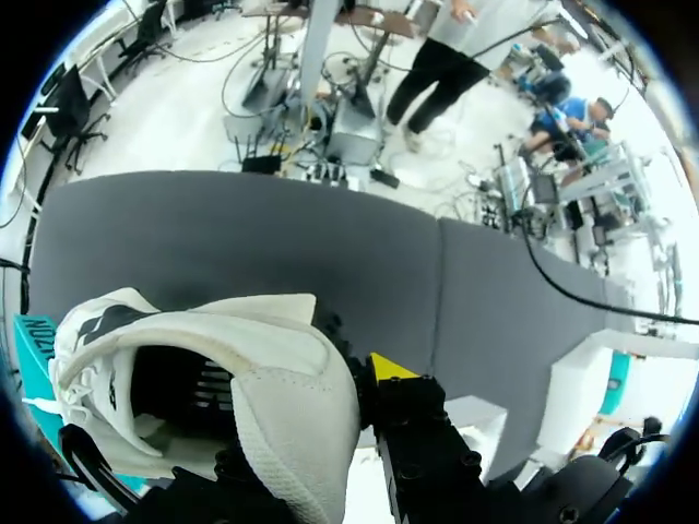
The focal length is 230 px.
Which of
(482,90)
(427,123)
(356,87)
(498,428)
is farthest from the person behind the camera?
(482,90)

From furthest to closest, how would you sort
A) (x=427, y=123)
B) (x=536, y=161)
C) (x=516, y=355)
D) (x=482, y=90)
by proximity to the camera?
(x=482, y=90) > (x=536, y=161) > (x=427, y=123) > (x=516, y=355)

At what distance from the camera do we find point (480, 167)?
4.979ft

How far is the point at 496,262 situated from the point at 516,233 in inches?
51.46

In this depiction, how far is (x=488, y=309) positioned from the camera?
0.402m

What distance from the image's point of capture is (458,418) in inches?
10.92

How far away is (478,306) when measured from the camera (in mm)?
396

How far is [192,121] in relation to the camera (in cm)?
102.5

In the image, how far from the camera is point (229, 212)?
0.322 meters

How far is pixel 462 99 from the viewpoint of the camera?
166.9cm

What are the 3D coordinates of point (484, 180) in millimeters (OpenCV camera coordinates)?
(1012, -670, 1457)

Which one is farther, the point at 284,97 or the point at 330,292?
the point at 284,97

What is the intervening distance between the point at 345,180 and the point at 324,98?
48.9 centimetres

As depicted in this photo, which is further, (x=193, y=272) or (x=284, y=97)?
(x=284, y=97)

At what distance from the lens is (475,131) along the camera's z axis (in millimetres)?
1613

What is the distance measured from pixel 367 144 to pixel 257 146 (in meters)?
0.554

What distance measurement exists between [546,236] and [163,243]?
225.9 cm

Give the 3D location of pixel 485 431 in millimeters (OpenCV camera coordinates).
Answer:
(226, 276, 267)

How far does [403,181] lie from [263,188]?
113.5cm

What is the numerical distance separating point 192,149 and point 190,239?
1.198 m

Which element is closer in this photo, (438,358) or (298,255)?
(298,255)

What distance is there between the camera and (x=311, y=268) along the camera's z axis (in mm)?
338

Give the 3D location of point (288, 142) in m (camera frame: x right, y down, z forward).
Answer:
(-0.313, -0.631, 1.002)
